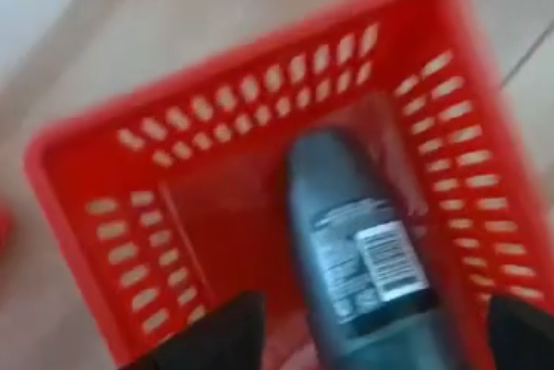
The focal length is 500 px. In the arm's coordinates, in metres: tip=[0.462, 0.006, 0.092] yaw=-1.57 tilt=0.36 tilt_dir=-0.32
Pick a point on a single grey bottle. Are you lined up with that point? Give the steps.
Single grey bottle: pixel (365, 298)
Where the gripper would land: (345, 284)
Gap right in the picture ~ 0.006 m
Gap up in the picture ~ -0.004 m
Picture right, in the arm's axes = (cos(yaw), sin(yaw)) = (cos(-1.57), sin(-1.57)) = (0.001, -1.000)
Picture up, in the arm's axes = (-sin(yaw), cos(yaw)) = (1.000, 0.001)
Move = gap right * picture right + gap up * picture up = 0.006 * (0.001, -1.000) + (-0.004) * (1.000, 0.001) = (-0.004, -0.006) m
New position = tip + move = (0.462, 0.006) + (-0.004, -0.006) = (0.458, 0.000) m
Distance to move = sqrt((-0.004)**2 + (-0.006)**2) = 0.007 m
Lined up (within 0.02 m)? 0.007 < 0.02, so yes
